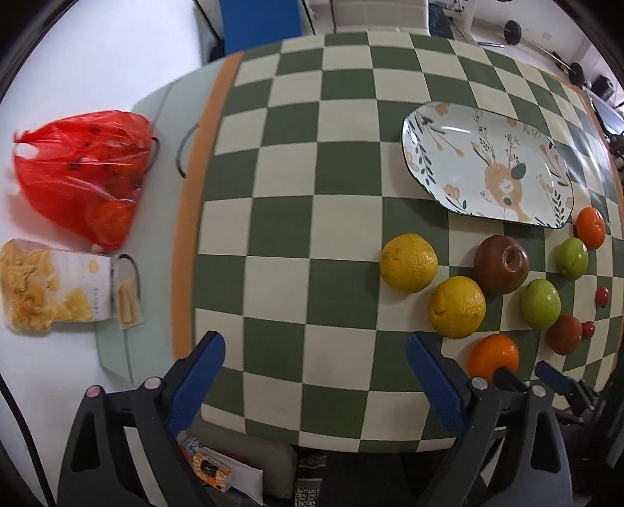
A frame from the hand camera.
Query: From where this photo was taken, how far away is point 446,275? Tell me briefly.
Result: Depth: 233 mm.
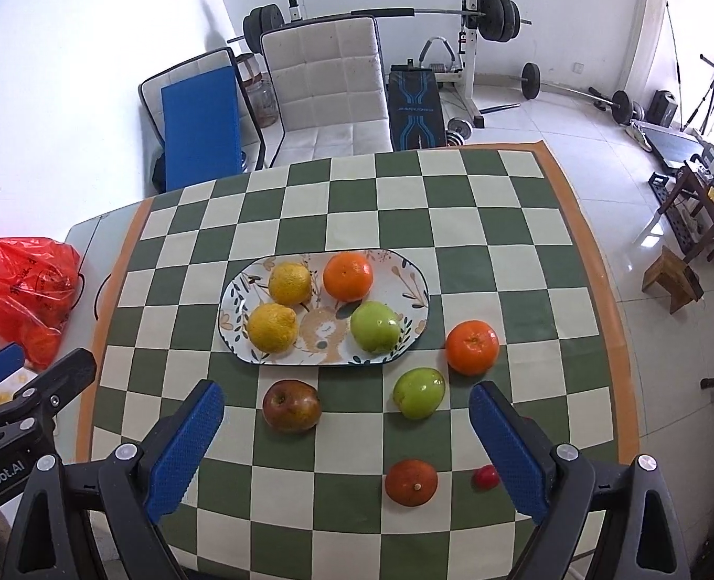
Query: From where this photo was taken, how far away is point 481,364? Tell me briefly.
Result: Depth: 328 mm.
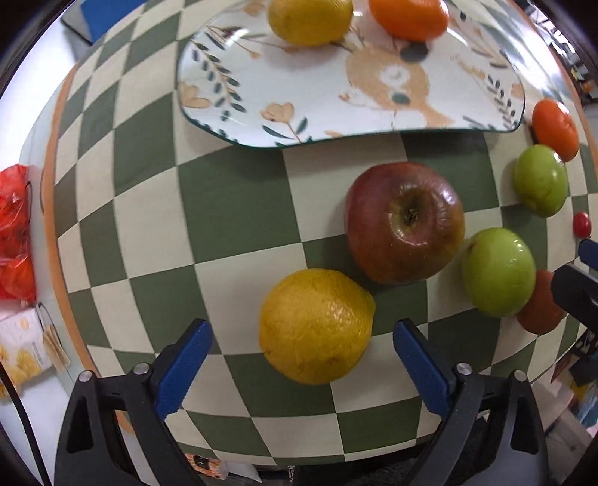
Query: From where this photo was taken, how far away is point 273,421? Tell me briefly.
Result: Depth: 166 mm.
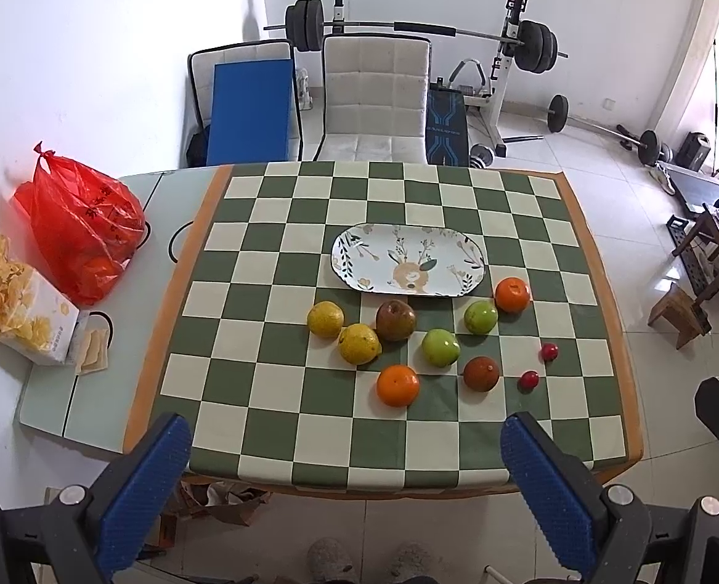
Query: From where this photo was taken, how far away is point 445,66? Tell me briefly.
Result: Depth: 2096 mm.
